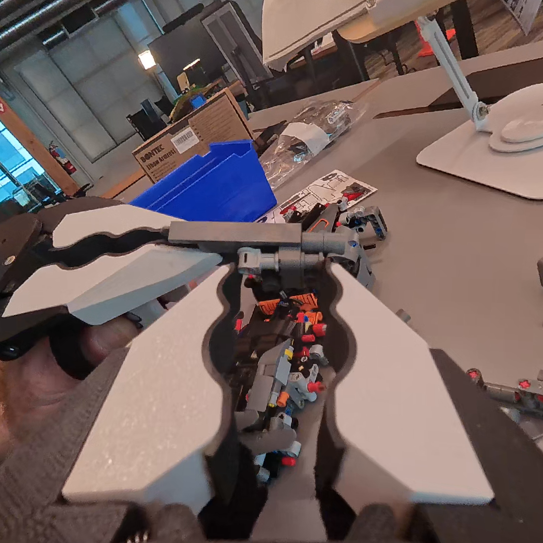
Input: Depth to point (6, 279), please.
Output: 18.9 centimeters
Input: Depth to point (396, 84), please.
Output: 82.0 centimeters
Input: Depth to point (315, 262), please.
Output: 13.9 centimeters
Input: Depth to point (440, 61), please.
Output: 41.1 centimeters
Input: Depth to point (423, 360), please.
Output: 8.8 centimeters
